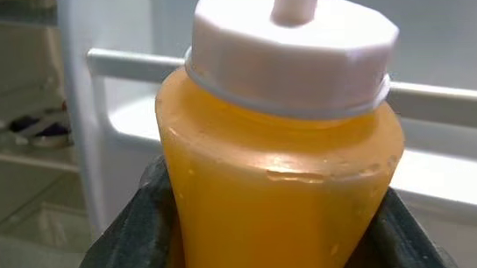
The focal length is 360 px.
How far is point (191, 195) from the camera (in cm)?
6.1
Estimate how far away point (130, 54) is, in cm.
19.9
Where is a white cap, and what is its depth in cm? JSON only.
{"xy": [294, 52], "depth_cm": 5.3}
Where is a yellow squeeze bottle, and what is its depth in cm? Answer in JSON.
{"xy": [281, 137], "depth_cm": 5.6}
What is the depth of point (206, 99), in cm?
6.2
